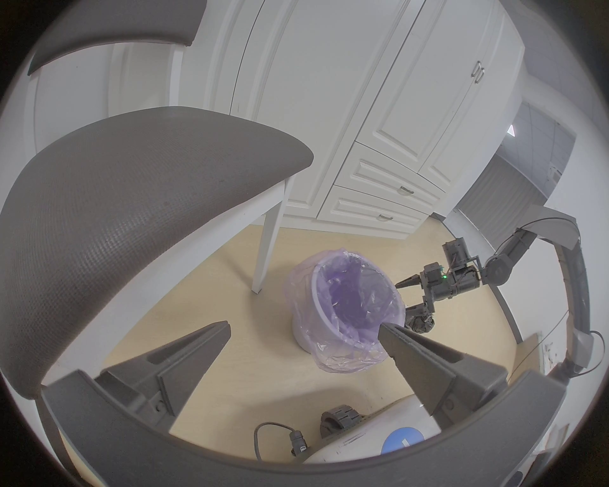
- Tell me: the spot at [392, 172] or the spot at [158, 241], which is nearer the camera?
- the spot at [158, 241]
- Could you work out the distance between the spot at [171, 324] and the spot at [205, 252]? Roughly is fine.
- roughly 384 millimeters
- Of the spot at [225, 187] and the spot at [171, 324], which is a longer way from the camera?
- the spot at [171, 324]
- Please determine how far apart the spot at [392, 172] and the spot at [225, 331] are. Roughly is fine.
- roughly 771 millimeters
